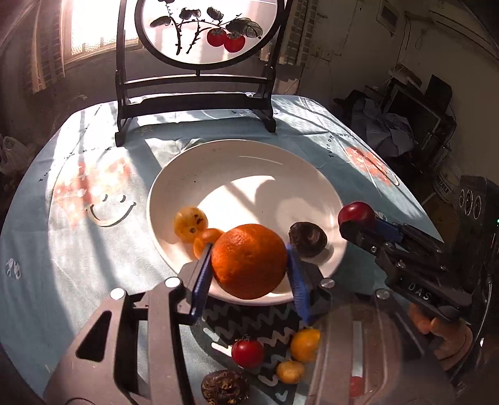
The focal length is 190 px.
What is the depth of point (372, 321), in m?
0.049
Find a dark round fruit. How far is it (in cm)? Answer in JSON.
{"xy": [307, 238], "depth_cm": 21.0}
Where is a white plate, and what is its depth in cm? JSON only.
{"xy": [239, 182], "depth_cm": 28.6}
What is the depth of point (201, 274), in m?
0.087
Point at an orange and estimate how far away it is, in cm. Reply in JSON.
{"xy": [250, 255], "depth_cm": 9.0}
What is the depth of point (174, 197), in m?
0.234
